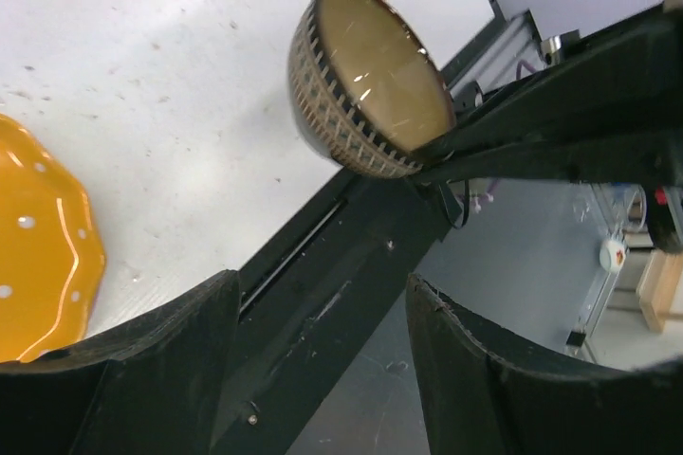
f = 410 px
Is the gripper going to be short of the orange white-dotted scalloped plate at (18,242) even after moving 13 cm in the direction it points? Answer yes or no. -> No
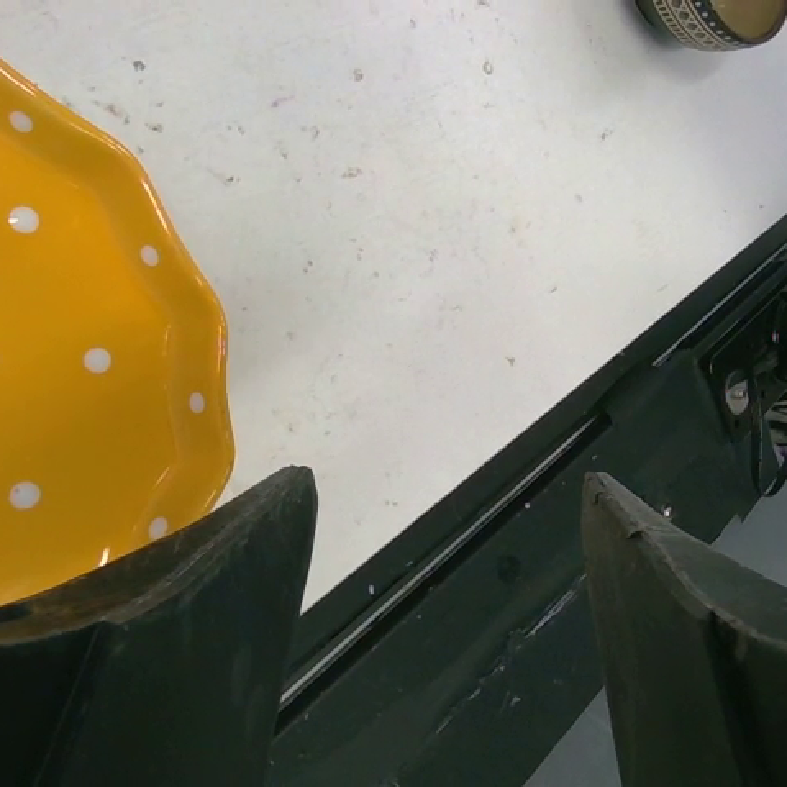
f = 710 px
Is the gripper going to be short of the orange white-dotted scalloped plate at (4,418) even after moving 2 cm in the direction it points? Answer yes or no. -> Yes
